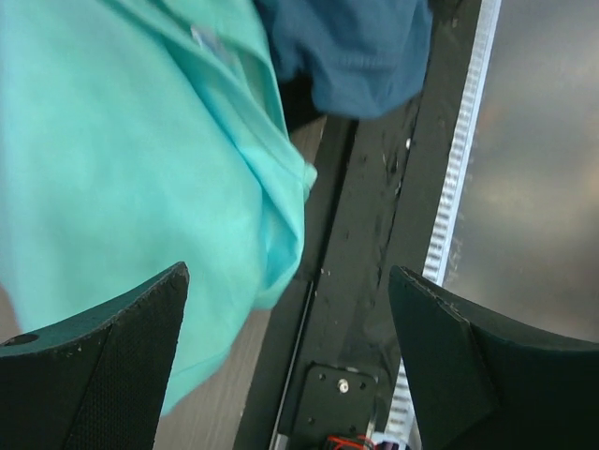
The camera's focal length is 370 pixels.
real distance the point at (240,403) to the point at (133,412) = 25.9 cm
farther from camera (the point at (240,403) vs the point at (431,150)) = The point at (431,150)
nearer the camera, the point at (565,155) or the point at (158,129) = The point at (158,129)
